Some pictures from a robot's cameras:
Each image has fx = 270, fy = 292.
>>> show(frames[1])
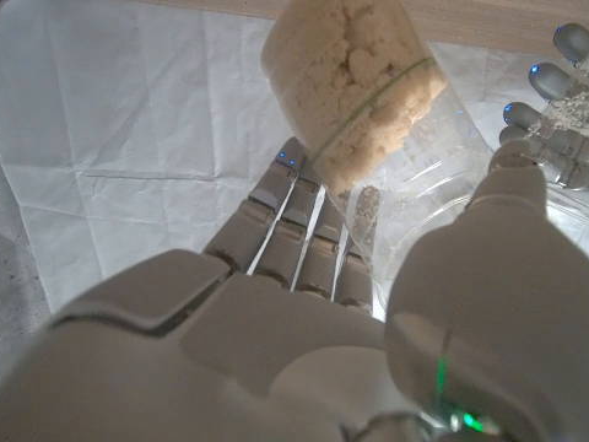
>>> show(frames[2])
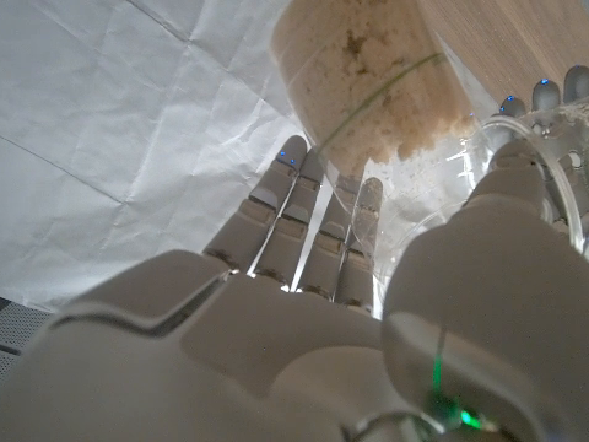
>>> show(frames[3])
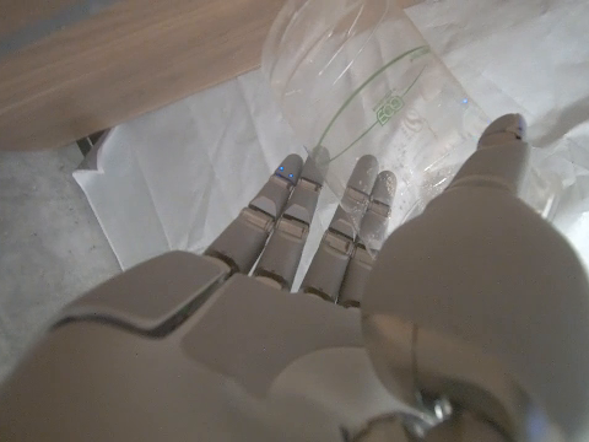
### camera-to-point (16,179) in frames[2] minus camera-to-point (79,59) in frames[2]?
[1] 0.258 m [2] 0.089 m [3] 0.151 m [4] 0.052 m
2

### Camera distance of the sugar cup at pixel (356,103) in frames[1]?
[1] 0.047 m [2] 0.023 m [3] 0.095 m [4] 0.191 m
3

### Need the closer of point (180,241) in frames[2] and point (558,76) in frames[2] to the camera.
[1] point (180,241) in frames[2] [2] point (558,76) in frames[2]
2

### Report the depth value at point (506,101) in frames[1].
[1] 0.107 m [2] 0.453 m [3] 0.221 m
2

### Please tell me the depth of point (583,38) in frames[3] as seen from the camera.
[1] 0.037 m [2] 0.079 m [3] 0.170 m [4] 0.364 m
4

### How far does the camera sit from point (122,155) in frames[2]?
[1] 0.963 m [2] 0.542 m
2

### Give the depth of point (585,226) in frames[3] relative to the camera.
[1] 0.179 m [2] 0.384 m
2

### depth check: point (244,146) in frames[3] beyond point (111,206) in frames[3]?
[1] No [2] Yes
1

